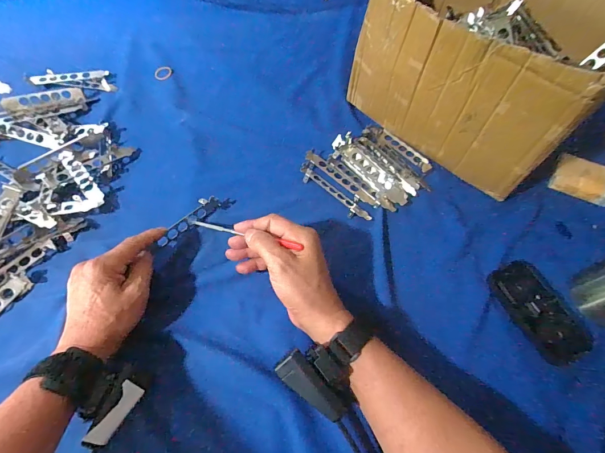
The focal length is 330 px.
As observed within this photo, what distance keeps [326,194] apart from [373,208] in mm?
68

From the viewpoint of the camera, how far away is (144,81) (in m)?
0.580

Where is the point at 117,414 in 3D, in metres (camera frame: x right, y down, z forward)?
(-0.168, 0.170, 0.299)

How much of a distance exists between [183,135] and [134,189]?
11.8 centimetres

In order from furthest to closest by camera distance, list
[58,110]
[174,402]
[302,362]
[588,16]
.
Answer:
1. [58,110]
2. [588,16]
3. [174,402]
4. [302,362]

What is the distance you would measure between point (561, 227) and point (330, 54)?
1.591ft

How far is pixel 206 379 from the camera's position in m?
0.342

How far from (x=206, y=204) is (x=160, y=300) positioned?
134mm

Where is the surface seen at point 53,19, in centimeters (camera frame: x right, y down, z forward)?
(-50.2, -41.9, 66.4)

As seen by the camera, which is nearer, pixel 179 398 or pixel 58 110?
pixel 179 398

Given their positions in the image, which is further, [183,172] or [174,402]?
[183,172]

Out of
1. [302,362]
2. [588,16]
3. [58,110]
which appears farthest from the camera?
[58,110]

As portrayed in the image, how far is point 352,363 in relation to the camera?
1.000 ft

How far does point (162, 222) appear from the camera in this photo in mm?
439

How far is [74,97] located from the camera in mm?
537

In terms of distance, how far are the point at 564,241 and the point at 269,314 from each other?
39.3 cm

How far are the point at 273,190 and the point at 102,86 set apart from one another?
14.46 inches

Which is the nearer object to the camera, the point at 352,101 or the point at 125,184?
the point at 125,184

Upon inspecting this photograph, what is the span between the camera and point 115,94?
56.1 centimetres

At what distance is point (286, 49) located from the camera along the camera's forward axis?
645 mm

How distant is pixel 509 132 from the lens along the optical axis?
1.252ft

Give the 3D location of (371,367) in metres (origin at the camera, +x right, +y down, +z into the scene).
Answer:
(0.063, 0.128, 0.298)

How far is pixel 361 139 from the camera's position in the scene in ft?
1.636
